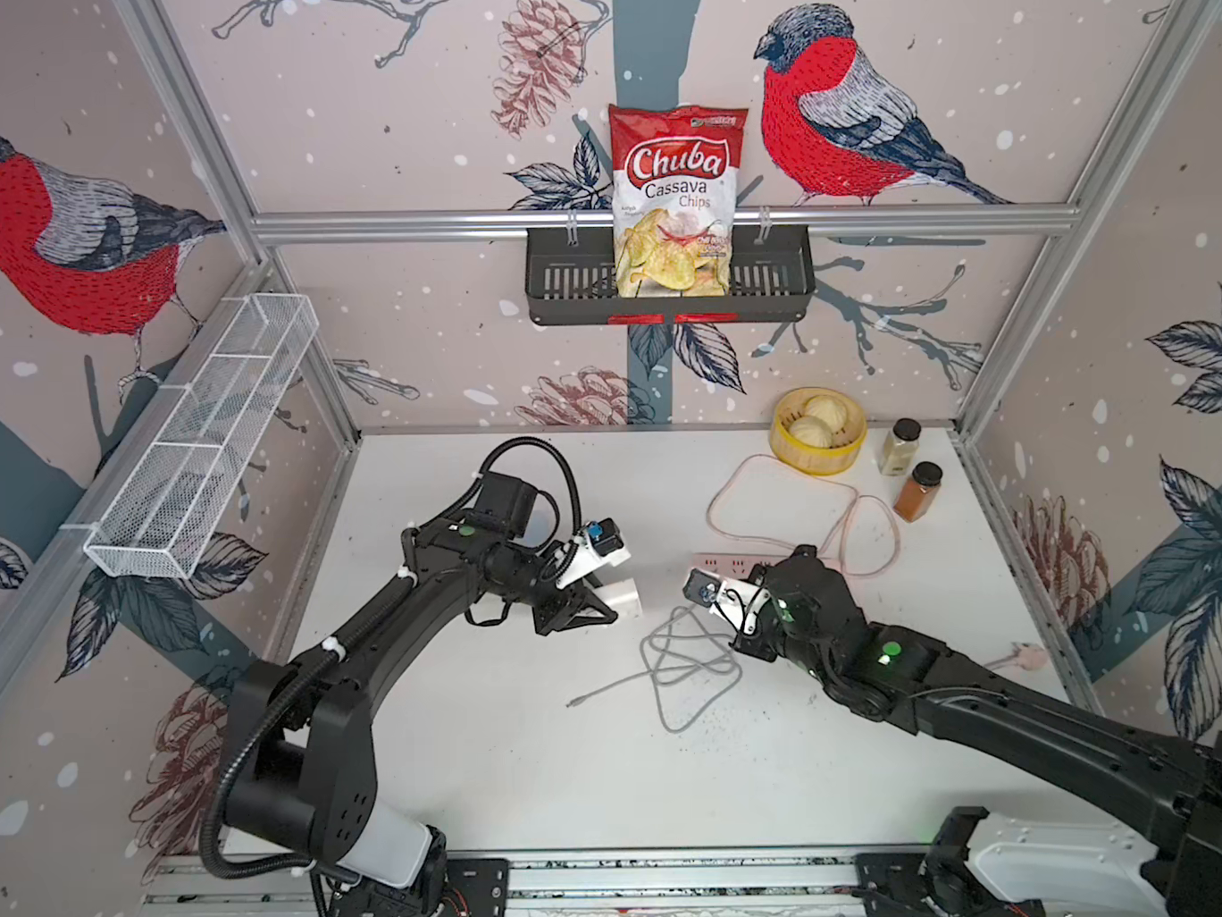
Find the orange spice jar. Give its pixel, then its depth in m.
(916, 496), 1.042 m
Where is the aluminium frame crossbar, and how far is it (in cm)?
(887, 223), 96.0 cm
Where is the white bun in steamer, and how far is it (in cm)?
(823, 416), 117.3 cm
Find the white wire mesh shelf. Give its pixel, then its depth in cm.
(163, 508), 72.1 cm
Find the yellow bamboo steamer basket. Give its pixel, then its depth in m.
(818, 432), 1.128 m
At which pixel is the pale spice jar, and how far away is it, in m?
(896, 457), 1.118 m
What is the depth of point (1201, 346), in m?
0.77
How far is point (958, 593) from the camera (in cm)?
100.5
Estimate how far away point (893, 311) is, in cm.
112.3
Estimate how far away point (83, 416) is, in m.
0.70
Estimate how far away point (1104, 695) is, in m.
0.94
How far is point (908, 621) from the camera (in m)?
0.98
